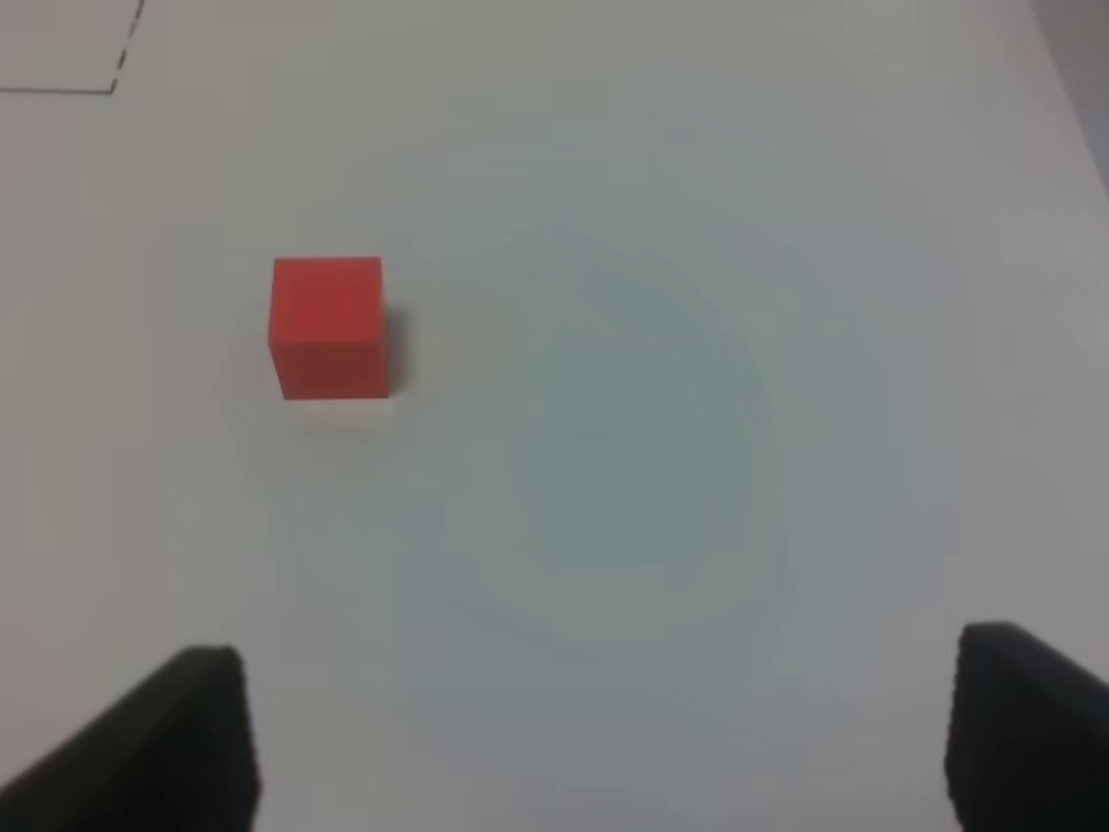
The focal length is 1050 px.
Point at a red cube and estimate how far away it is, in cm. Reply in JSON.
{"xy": [330, 302], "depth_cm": 39.3}
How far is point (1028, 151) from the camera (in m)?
0.530
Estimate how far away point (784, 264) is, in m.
0.477
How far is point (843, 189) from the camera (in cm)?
50.7
